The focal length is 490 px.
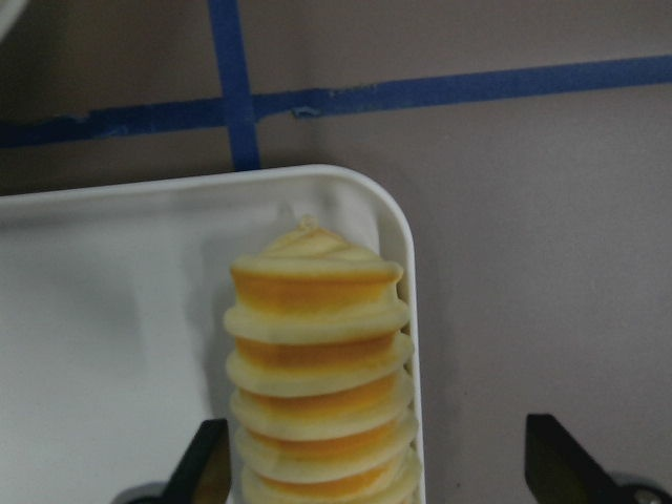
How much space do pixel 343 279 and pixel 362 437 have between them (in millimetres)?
53

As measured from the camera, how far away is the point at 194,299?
0.188m

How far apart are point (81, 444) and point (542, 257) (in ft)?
0.663

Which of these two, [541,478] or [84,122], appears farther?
[84,122]

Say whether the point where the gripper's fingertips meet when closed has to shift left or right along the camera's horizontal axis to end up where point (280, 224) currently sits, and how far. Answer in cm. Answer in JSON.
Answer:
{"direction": "left", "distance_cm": 3.3}

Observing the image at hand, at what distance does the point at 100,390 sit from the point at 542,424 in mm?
163

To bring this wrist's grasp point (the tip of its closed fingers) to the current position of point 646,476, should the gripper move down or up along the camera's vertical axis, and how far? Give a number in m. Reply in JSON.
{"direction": "down", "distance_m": 0.046}

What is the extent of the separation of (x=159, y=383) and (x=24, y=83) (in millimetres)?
120

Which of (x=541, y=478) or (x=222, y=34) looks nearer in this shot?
(x=541, y=478)

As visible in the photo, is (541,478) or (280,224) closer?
(541,478)

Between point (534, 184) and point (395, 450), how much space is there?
11.1cm

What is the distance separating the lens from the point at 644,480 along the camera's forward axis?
225mm

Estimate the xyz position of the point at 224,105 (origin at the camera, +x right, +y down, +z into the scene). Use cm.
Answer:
(-4.0, -5.2, 17.3)

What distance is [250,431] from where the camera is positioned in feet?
0.538

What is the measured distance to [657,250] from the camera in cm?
19.7

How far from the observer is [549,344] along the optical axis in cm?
20.4

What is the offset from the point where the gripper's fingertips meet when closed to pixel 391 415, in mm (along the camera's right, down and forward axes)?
(6, -3, 3)

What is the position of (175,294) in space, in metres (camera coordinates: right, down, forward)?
(-0.062, 0.016, 0.187)

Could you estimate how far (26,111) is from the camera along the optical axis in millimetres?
168

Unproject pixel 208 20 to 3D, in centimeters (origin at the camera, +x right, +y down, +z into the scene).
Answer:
(-4.4, -7.9, 16.6)

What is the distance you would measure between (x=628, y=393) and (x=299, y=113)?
0.183 meters

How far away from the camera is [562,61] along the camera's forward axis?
0.577ft

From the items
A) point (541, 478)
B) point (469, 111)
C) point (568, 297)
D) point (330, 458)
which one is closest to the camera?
point (541, 478)

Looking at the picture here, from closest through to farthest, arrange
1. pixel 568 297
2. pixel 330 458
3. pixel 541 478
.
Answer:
1. pixel 541 478
2. pixel 330 458
3. pixel 568 297

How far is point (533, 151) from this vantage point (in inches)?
7.23

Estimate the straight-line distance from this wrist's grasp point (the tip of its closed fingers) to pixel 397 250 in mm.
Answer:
63

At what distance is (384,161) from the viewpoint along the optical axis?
0.594 ft
